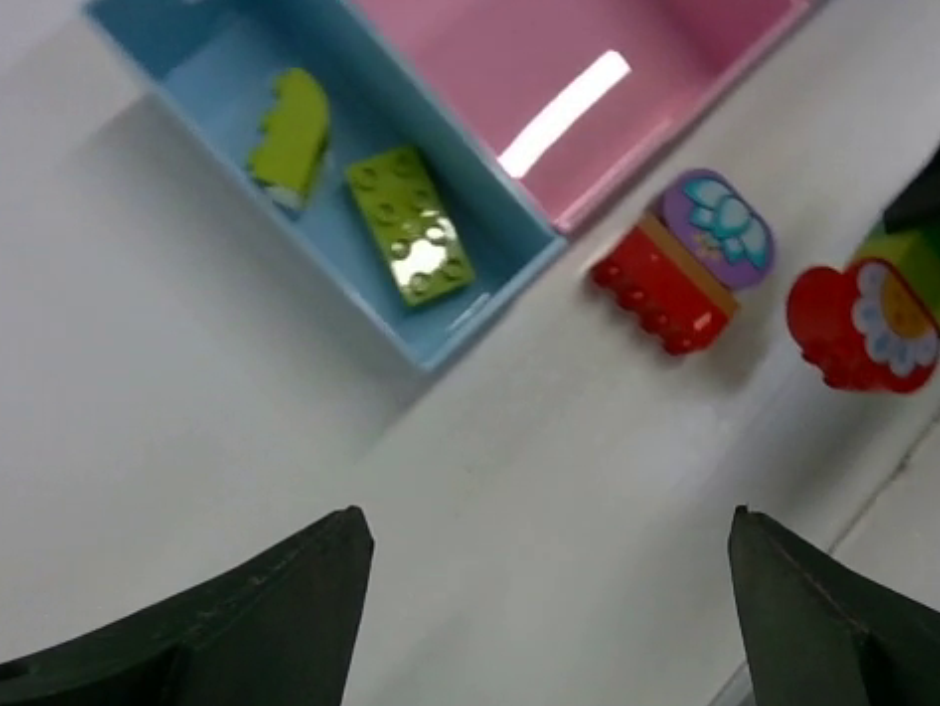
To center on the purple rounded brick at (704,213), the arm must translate right.
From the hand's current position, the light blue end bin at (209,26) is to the left.
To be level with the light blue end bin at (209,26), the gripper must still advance 25.0 cm.
